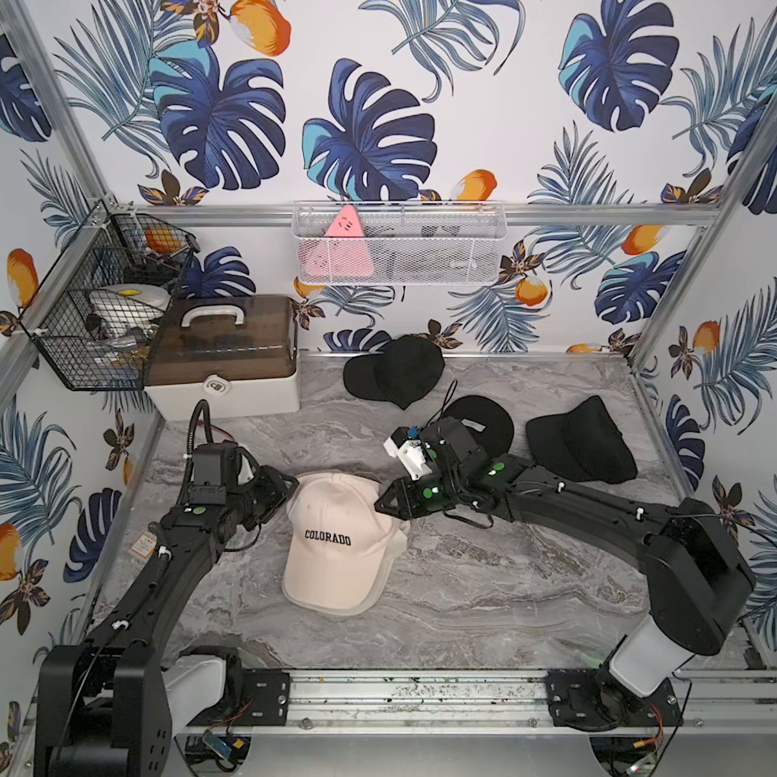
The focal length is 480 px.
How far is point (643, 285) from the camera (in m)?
1.102
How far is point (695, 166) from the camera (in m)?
0.897
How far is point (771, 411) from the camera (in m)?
0.837
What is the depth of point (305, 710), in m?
0.753
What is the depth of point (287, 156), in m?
0.874
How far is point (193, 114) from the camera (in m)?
0.818
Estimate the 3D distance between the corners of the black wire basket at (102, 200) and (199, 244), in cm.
19.5
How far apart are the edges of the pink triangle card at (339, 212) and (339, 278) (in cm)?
11.9
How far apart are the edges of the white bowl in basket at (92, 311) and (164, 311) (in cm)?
12.3
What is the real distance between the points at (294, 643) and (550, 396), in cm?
78.1
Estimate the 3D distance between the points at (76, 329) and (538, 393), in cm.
96.5
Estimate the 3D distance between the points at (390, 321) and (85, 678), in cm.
92.8
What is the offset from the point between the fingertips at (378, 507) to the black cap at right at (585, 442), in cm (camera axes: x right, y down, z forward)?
44.0, -9.8, 20.1
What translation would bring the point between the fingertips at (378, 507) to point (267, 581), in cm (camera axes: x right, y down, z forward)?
-20.3, 14.6, 5.4
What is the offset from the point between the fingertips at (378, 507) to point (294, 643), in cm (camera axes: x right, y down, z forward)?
-14.2, 22.8, -1.1
